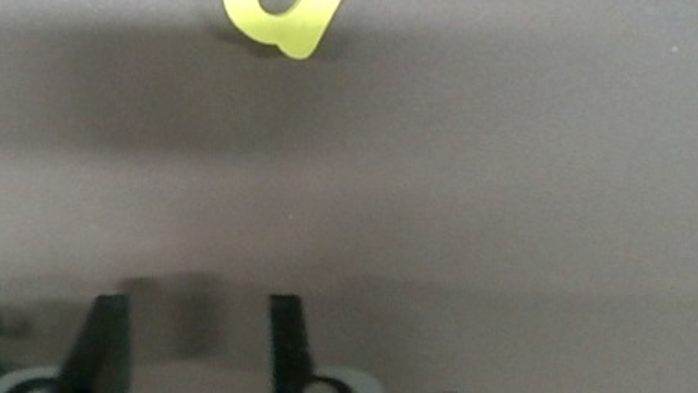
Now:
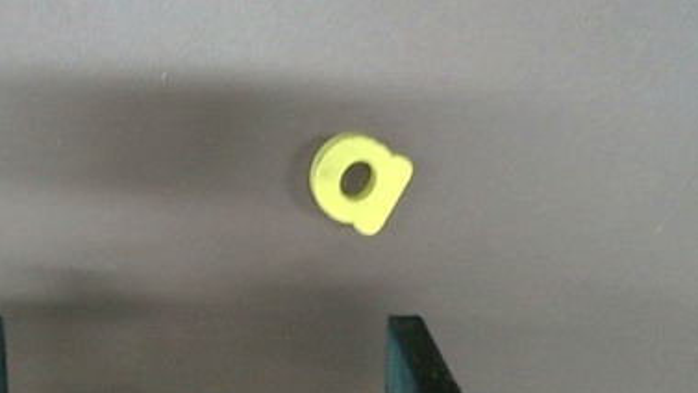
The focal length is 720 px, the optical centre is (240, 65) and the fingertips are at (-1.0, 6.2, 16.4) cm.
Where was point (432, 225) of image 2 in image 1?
[380, 47]
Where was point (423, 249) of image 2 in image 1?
[370, 78]
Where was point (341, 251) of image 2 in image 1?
[267, 83]
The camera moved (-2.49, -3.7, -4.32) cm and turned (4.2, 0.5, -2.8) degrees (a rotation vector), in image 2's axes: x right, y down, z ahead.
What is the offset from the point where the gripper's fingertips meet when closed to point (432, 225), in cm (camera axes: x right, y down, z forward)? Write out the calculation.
In image 1: (380, 47)
Lens distortion: small
With the camera's turn undone = (380, 47) rotated by (-4.2, -0.5, 2.8) degrees = (373, 106)
Disparity in y = 106 - 225 = -119 px
Pixels from centre = 106 - 65 = 41 px
Depth = (focal length · move down - pixels from centre · move ahead) / disparity = (720 · (-3.7) - 41 · (-4.32)) / (-119) = (-2664 - (-177.12)) / (-119) = -2486.88 / (-119) = 20.9 cm
Right of the camera = (x - centre x) · depth / focal length = (432 - 240) · 20.9 / 720 = 5.6 cm
Down from the camera = (y - centre y) · depth / focal length = (225 - 65) · 20.9 / 720 = 4.6 cm
From the fingertips = (right, down, depth) - fingertips = (5.6, 4.6, 20.9) - (-1.0, 6.2, 16.4) = (6.6, -1.6, 4.5) cm
Would the fingertips close on that exact spot? no
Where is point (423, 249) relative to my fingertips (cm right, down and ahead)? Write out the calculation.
In image 1: (370, 78)
Lens distortion: small
With the camera's turn undone = (370, 78) rotated by (-4.2, -0.5, 2.8) degrees = (362, 137)
Disparity in y = 137 - 249 = -112 px
Pixels from centre = 137 - 65 = 72 px
Depth = (focal length · move down - pixels from centre · move ahead) / disparity = (720 · (-3.7) - 72 · (-4.32)) / (-112) = (-2664 - (-311.04)) / (-112) = -2352.96 / (-112) = 21.0 cm
Right of the camera = (x - centre x) · depth / focal length = (423 - 240) · 21.0 / 720 = 5.3 cm
Down from the camera = (y - centre y) · depth / focal length = (249 - 65) · 21.0 / 720 = 5.4 cm
From the fingertips = (right, down, depth) - fingertips = (5.3, 5.4, 21.0) - (-1.0, 6.2, 16.4) = (6.3, -0.8, 4.6) cm
Would the fingertips close on that exact spot? no
